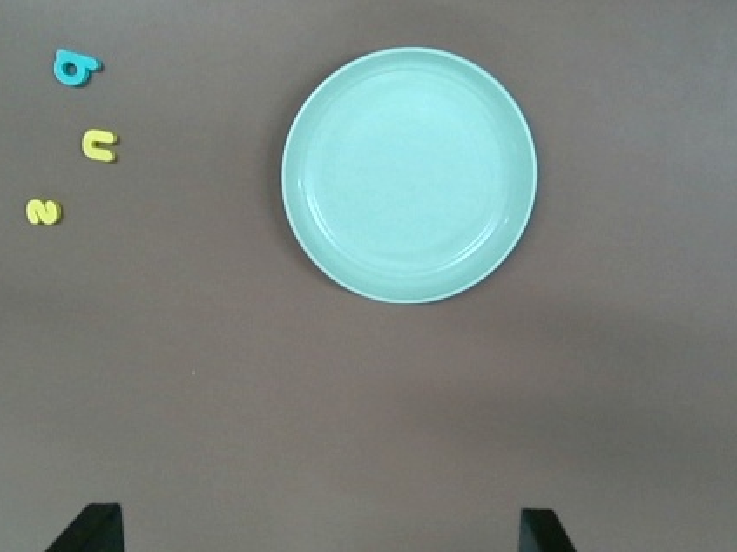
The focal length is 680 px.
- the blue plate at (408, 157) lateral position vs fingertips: 1.7 inches right
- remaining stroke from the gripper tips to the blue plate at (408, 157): 15.4 inches
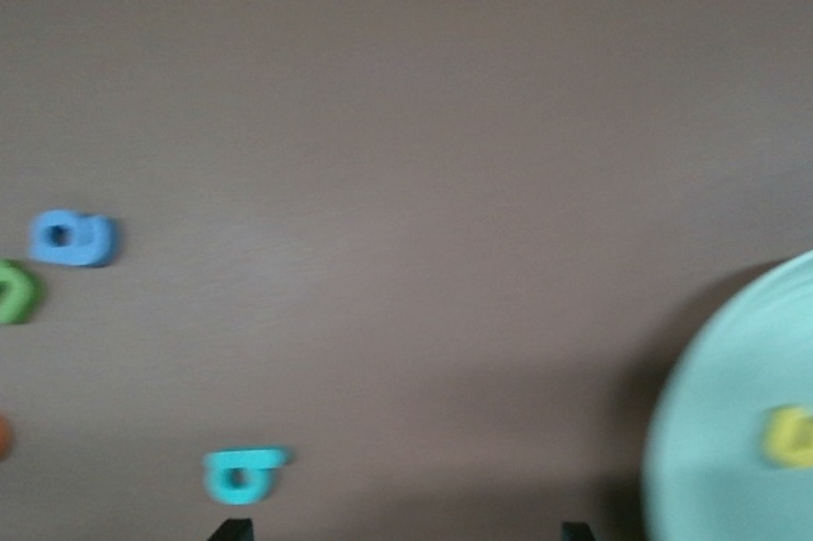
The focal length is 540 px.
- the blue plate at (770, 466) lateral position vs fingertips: 6.0 inches right
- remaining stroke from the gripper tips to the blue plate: 2.8 inches
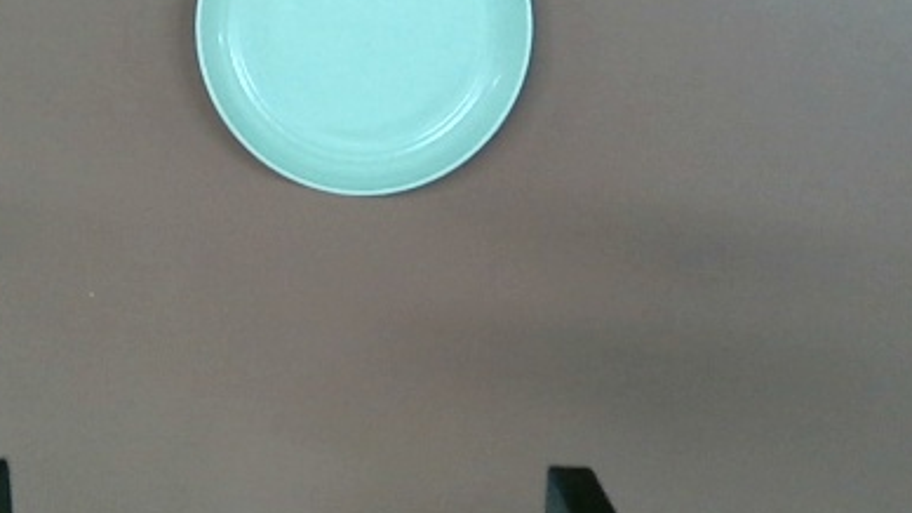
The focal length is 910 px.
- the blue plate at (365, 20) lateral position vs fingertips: 1.0 inches right
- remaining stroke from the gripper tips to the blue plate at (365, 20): 16.0 inches
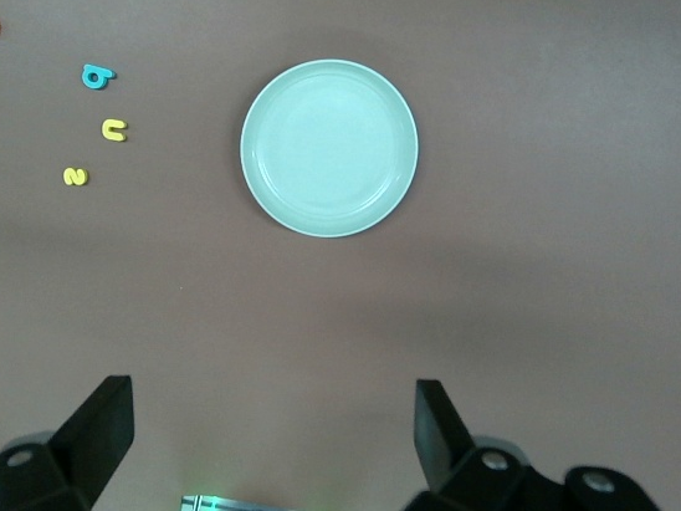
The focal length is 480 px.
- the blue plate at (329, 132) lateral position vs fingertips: 1.5 inches right
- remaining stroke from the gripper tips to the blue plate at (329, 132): 16.0 inches
